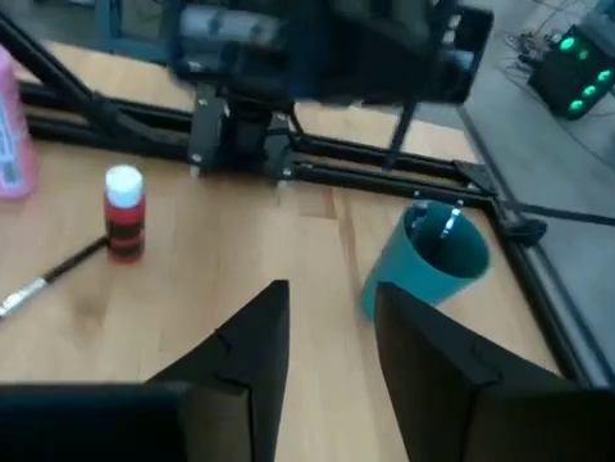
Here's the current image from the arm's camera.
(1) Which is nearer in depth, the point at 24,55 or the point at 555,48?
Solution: The point at 24,55.
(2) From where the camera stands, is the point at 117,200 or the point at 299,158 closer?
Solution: The point at 117,200.
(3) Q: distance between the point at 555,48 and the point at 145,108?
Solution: Approx. 3555 mm.
